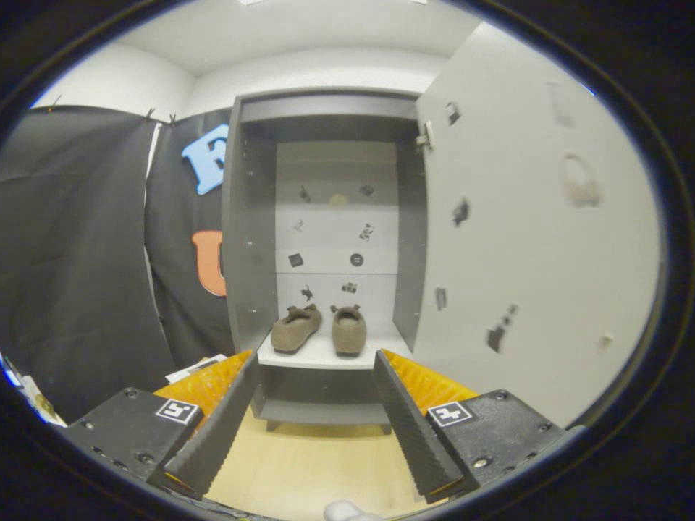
the depth at the grey shoe cabinet at pixel <252, 238>? Tell me briefly.
Depth: 0.51 m.
Work out how far pixel <128, 292> is from the camera's viewpoint. Answer in a sentence.
Pixel <128, 292> sits about 0.67 m away.
Which of these is closer to the viewer: pixel <256, 306> or pixel <221, 160>? Answer in a sentence.
Pixel <256, 306> is closest.
distance camera pixel <127, 244>
Answer in a sentence.
The depth is 0.68 m.
Relative to the camera, is pixel <329, 362> farther off than pixel <367, 199>?
no
distance from camera to pixel <258, 401>? Tell me briefly.
Roughly 0.46 m.
Checking: how far is pixel <329, 362> from pixel <127, 244>? Tell me briefly.
roughly 0.97 m
